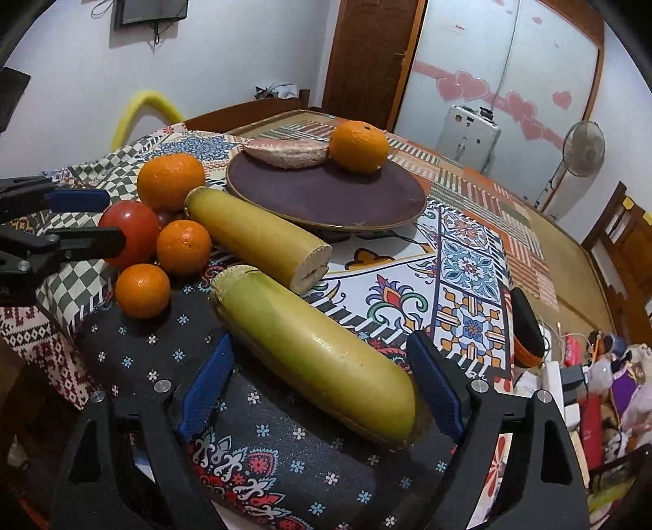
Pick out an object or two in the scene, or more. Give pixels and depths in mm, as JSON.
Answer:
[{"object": "dark purple plate", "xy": [310, 196], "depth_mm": 222}, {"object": "red tomato", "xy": [131, 230], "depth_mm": 121}]

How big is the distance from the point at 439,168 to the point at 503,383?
0.993m

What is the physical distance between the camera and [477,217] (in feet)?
2.222

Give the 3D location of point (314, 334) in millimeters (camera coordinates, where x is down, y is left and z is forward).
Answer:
(25, 2, 97)

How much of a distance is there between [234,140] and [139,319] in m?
0.314

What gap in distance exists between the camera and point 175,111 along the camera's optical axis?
103.6cm

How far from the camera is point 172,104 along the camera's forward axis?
1012mm

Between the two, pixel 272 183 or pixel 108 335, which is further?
pixel 272 183

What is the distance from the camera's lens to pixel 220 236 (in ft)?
0.493

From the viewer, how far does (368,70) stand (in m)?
1.932

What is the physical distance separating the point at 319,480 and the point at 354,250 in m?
0.156

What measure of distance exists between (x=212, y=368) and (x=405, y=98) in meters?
2.169

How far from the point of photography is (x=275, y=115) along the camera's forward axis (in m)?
1.037

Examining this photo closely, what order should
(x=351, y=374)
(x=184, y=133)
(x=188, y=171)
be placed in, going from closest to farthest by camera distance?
1. (x=351, y=374)
2. (x=188, y=171)
3. (x=184, y=133)

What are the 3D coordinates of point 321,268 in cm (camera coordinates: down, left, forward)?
(-0.2, -0.2, 15.4)

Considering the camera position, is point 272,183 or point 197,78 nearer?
point 272,183

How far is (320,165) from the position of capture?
0.877ft

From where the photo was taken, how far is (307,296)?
0.155m
